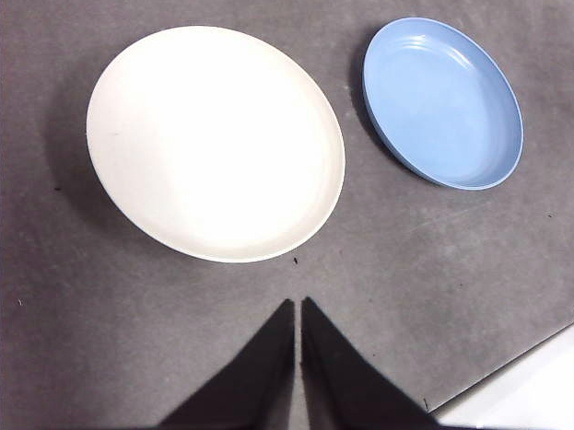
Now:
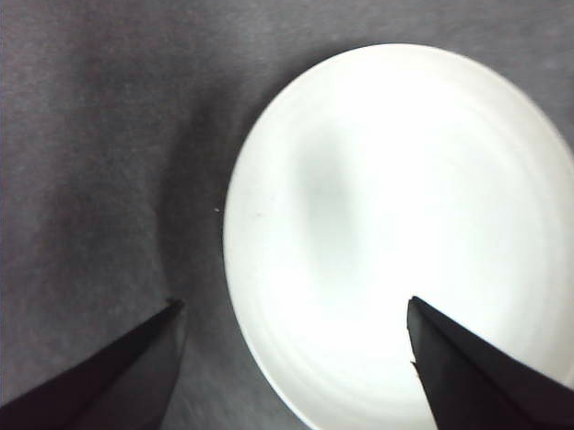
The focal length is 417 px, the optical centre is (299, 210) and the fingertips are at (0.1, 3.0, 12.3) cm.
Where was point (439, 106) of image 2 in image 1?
[239, 65]
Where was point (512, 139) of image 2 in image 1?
[293, 84]
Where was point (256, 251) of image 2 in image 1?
[116, 156]
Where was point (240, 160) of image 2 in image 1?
[96, 95]
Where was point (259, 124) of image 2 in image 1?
[106, 73]
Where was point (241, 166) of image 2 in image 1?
[97, 99]
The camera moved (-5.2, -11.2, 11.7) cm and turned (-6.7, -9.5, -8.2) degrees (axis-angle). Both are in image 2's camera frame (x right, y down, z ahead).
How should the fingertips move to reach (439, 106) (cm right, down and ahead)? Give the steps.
Match in image 1: (239, 65)
Lens distortion: small
Without the rotation = (239, 65) rotated by (6.7, 9.5, 8.2) degrees = (333, 6)
Shift in x = 333 - 439 = -106 px
Pixels from centre = 333 - 299 = 34 px
Depth = (focal length * move right - pixels from centre * move ahead) / shift = (417 * (-5.2) - 34 * 11.7) / (-106) = (-2168.4 - 397.8) / (-106) = -2566.2 / (-106) = 24.2 cm
Right of the camera = (x - centre x) * depth / focal length = (439 - 299) * 24.2 / 417 = 8.1 cm
Down from the camera = (y - centre y) * depth / focal length = (106 - 210) * 24.2 / 417 = -6.0 cm
Offset = (right, down, depth) - fingertips = (8.1, -6.0, 24.2) - (0.1, 3.0, 12.3) = (8.0, -9.0, 11.9) cm
Between the fingers? no
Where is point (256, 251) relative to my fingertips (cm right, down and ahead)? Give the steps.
Match in image 1: (116, 156)
Lens distortion: small
Without the rotation = (116, 156) rotated by (6.7, 9.5, 8.2) degrees = (202, 90)
Shift in y = 90 - 251 = -161 px
Pixels from centre = 90 - 210 = -120 px
Depth = (focal length * move down - pixels from centre * move ahead) / shift = (417 * (-11.2) - (-120) * 11.7) / (-161) = (-4670.4 - (-1404)) / (-161) = -3266.4 / (-161) = 20.3 cm
Right of the camera = (x - centre x) * depth / focal length = (256 - 299) * 20.3 / 417 = -2.1 cm
Down from the camera = (y - centre y) * depth / focal length = (251 - 210) * 20.3 / 417 = 2.0 cm
Offset = (right, down, depth) - fingertips = (-2.1, 2.0, 20.3) - (0.1, 3.0, 12.3) = (-2.2, -1.0, 8.0) cm
Between the fingers? no
